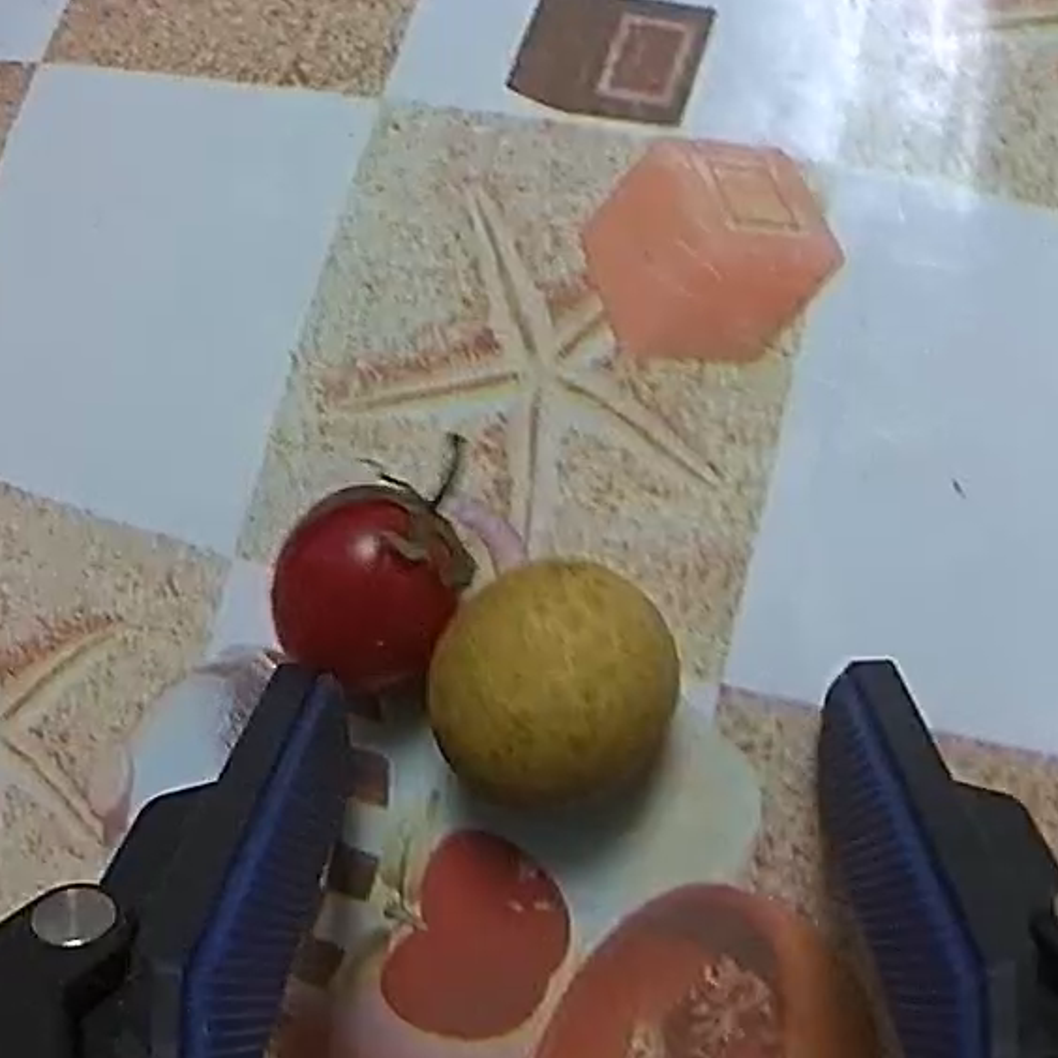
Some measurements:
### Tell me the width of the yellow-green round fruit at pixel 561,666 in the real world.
25 mm

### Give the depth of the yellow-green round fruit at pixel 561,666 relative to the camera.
111 mm

